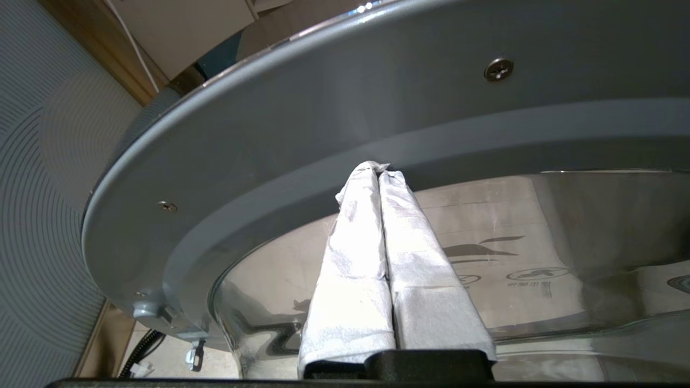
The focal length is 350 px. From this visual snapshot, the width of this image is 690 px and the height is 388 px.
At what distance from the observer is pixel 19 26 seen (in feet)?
3.328

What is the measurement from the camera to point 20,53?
3.309 ft

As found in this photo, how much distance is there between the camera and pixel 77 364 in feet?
3.328

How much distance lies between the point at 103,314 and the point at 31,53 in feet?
2.682

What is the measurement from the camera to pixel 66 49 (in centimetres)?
113.7

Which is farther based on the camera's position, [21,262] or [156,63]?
[156,63]

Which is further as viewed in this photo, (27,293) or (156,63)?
(156,63)

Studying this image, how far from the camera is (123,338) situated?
1079mm

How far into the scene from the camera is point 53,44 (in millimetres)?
1101

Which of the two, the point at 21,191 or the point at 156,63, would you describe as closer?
the point at 21,191

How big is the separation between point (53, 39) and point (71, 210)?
54.8 centimetres

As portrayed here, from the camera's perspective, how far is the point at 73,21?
1.164 meters

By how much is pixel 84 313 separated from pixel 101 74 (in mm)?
824

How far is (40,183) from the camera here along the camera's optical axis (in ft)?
3.284

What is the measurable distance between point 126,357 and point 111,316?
0.443ft

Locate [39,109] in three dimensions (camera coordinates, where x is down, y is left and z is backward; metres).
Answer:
(-0.269, 0.903, -1.032)

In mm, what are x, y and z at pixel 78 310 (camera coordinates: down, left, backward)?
(334, 793, -1040)
